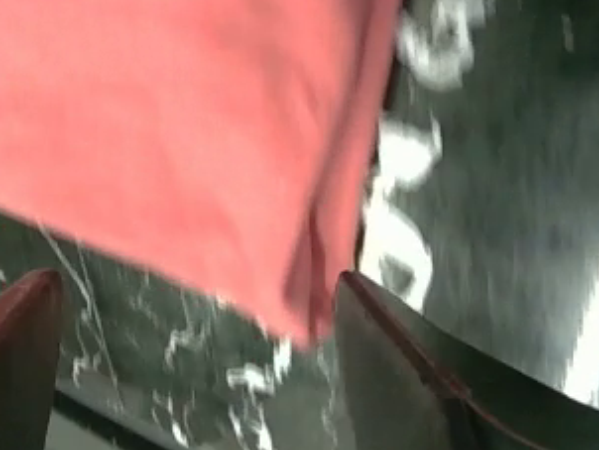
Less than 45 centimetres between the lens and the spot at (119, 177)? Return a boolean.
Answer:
True
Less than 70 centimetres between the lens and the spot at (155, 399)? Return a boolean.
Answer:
True
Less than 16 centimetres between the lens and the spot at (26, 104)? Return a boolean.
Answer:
False
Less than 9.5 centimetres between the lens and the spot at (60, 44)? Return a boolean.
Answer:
False
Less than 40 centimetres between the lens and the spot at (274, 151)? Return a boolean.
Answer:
True
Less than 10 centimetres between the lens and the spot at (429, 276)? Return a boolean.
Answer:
False
